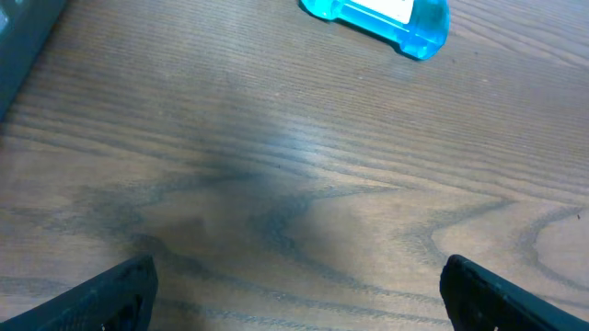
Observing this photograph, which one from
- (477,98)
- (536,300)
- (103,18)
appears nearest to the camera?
(536,300)

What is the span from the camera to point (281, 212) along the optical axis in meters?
0.19

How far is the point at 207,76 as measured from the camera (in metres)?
0.21

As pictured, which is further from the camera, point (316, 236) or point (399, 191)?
point (399, 191)

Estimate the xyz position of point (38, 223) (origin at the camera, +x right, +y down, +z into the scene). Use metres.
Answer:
(-0.133, 0.030, 0.152)

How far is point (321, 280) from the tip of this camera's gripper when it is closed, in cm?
9.7

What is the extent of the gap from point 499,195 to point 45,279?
12.36 inches

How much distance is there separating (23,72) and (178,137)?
0.299 feet

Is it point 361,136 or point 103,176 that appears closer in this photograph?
point 103,176

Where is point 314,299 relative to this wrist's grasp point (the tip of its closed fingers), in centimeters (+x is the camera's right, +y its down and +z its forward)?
(1.2, 4.6, 8.2)

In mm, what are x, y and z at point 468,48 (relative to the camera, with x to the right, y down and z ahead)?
(182, -124, 312)

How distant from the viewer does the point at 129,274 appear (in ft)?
0.28

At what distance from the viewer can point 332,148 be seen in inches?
8.63

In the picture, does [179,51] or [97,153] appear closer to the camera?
[97,153]

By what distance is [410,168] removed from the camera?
233 mm

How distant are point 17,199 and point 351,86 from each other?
0.743 feet

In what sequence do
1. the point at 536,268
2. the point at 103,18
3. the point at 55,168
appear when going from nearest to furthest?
1. the point at 55,168
2. the point at 103,18
3. the point at 536,268

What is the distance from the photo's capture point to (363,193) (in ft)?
0.70

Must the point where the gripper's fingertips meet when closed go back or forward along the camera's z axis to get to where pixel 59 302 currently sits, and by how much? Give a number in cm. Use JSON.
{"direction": "back", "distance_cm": 2.9}

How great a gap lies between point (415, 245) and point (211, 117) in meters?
0.17

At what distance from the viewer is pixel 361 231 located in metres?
0.20

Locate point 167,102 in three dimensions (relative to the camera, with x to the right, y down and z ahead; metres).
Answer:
(-0.084, -0.042, 0.196)

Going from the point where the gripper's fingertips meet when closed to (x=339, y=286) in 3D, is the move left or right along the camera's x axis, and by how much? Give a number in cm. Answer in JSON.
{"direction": "right", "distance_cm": 2.7}

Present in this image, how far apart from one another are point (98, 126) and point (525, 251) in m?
0.32

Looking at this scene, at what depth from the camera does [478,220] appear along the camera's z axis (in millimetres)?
234

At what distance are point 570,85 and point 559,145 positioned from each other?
0.331 feet

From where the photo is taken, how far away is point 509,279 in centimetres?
22.3
